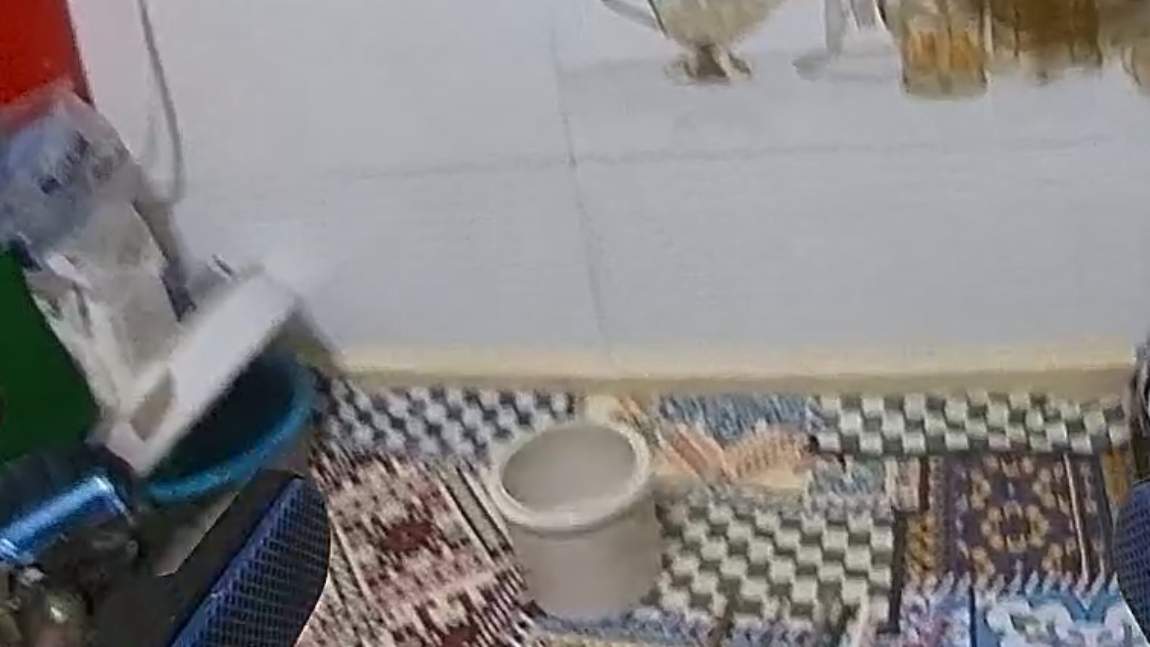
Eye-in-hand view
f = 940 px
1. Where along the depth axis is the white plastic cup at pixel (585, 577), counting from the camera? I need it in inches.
18.9 inches
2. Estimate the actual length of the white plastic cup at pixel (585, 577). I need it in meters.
0.116 meters
